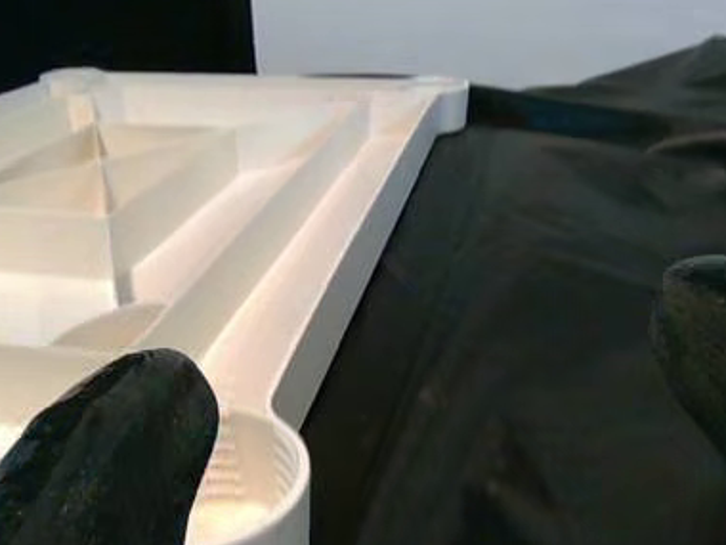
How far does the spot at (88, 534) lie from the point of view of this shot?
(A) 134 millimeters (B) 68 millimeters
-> B
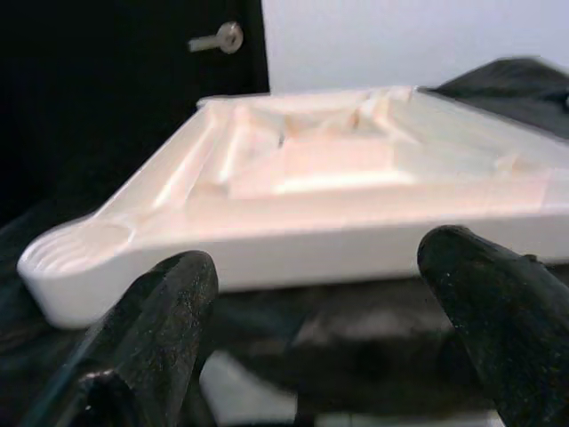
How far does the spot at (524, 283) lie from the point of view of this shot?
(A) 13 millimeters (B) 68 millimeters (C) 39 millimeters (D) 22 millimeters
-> B
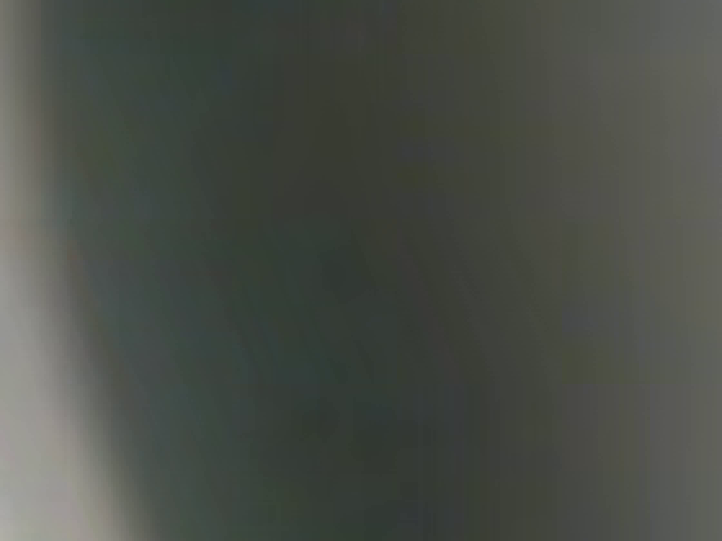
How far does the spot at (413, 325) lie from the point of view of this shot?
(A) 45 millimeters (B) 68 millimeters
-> A
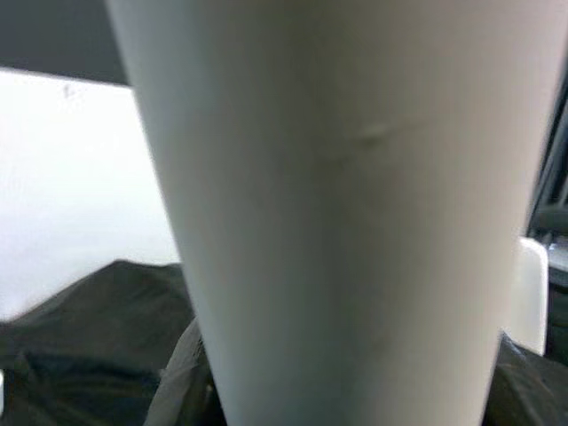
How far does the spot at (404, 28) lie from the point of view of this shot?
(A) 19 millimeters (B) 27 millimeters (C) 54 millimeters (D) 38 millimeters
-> D
